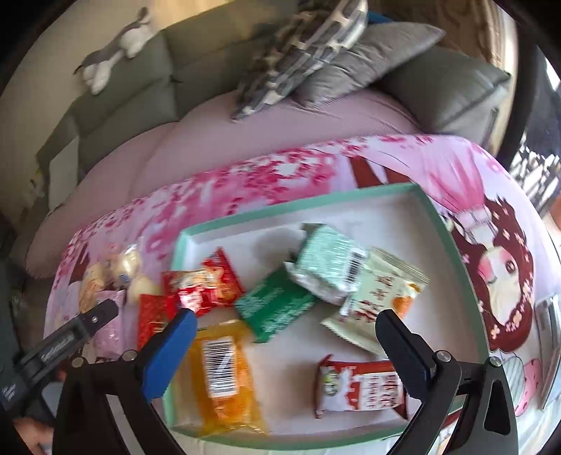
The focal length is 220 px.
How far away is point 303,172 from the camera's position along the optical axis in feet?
0.964

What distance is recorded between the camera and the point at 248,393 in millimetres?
143

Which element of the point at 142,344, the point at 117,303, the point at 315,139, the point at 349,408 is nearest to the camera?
the point at 349,408

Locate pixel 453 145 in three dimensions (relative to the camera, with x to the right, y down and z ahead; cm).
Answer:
(30.7, -18.4, 26.8)

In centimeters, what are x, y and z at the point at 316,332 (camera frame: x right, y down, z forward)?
(2.9, 7.7, 18.2)

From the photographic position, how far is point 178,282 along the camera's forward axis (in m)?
0.186

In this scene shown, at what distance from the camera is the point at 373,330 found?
0.509 ft

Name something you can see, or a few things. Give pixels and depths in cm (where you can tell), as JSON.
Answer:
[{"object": "pale green packet", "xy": [326, 266], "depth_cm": 16.4}, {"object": "mint-rimmed white tray", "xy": [298, 203], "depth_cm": 23.4}, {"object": "plush toy", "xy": [108, 59]}, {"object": "sofa", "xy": [245, 133], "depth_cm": 39.6}]

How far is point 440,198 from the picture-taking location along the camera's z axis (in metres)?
0.224

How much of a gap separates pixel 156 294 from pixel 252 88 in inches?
17.61

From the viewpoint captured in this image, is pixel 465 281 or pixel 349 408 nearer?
pixel 349 408

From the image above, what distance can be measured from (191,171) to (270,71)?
10.67 inches

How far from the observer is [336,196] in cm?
22.7

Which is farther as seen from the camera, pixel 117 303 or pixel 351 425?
pixel 117 303

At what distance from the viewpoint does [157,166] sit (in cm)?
44.8

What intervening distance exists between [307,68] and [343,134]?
0.173 m

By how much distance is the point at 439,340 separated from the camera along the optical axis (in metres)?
0.147

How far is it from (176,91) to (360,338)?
1.060 meters
